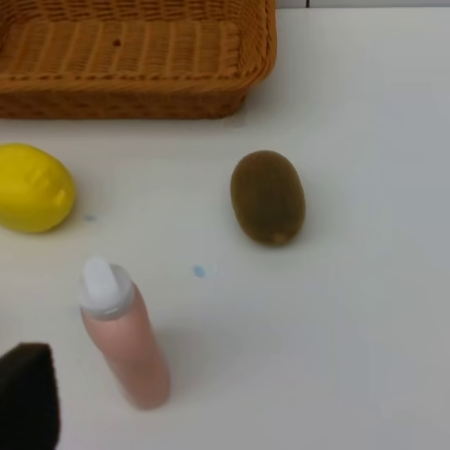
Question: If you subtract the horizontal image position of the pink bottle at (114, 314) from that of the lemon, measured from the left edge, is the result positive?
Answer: No

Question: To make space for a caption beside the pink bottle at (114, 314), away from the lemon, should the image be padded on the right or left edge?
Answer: Right

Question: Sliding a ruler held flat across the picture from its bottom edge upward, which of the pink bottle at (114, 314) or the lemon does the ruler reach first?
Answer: The pink bottle

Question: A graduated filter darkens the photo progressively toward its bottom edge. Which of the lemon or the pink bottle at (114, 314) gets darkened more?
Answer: The pink bottle

